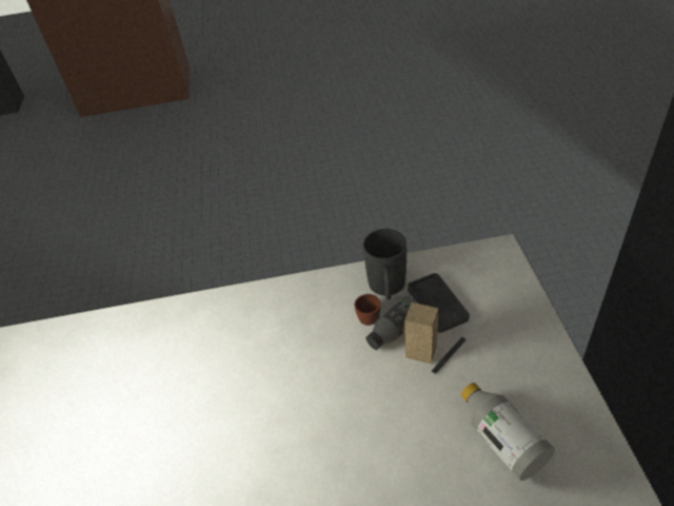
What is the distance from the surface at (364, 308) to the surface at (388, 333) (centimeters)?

9

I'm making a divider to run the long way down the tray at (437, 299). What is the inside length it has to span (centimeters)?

11

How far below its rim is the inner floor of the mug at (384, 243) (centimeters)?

9

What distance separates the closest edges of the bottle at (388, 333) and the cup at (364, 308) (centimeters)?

1

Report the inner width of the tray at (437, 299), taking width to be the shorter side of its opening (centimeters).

6

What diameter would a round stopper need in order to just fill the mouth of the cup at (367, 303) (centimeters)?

4

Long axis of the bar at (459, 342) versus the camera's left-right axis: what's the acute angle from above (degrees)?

48

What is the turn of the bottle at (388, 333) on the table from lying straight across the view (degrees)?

44

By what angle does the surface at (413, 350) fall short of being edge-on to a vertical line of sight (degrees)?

0

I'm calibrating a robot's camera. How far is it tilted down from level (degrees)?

45

